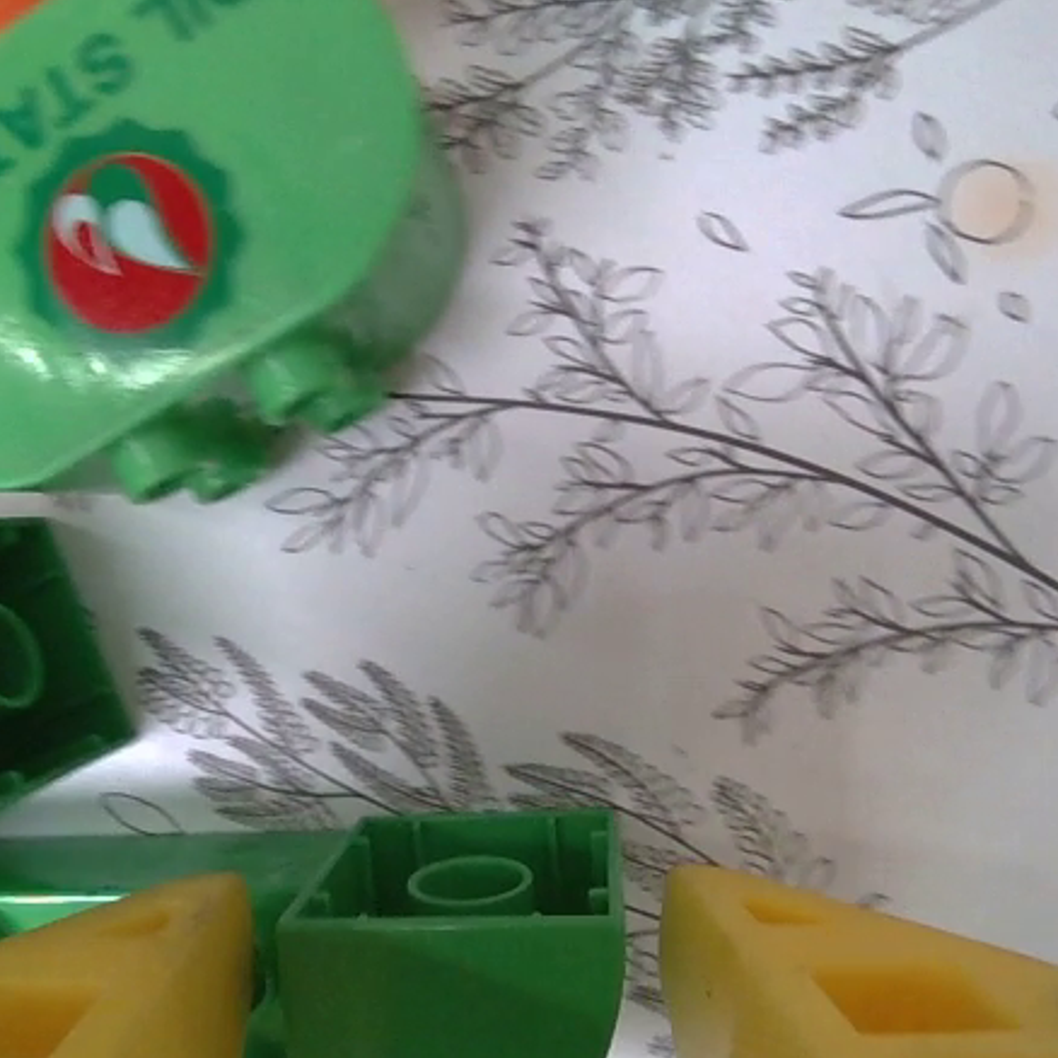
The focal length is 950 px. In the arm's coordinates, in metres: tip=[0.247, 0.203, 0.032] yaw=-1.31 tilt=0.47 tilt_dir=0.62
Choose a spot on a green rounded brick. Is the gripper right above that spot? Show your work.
Green rounded brick: at (440, 931)
Where the gripper would land: (458, 914)
Error right in the image: about 0.001 m
Error up in the image: about 0.003 m
Image right, in the arm's axes = (cos(yaw), sin(yaw)) = (cos(-1.31), sin(-1.31)) = (0.258, -0.966)
Image up, in the arm's axes = (-sin(yaw), cos(yaw)) = (0.966, 0.258)
Move = error right * image right + error up * image up = 0.001 * (0.258, -0.966) + 0.003 * (0.966, 0.258) = (0.003, 0.000) m
Goal = tip + move = (0.247, 0.203) + (0.003, 0.000) = (0.250, 0.203) m
Length of the move = sqrt(0.003^2 + 0.000^2) = 0.003 m
Lined up (within 0.02 m)? 0.003 < 0.02, so yes
